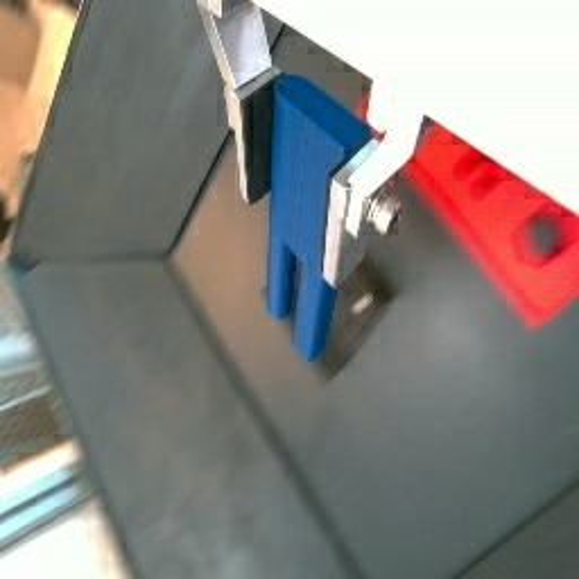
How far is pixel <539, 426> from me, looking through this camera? 34.0 centimeters.
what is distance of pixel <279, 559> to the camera 43.0 centimeters.
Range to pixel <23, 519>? 43.2 centimeters.
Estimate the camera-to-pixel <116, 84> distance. 46.5 centimeters.
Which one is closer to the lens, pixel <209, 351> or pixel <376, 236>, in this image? Pixel <376, 236>.
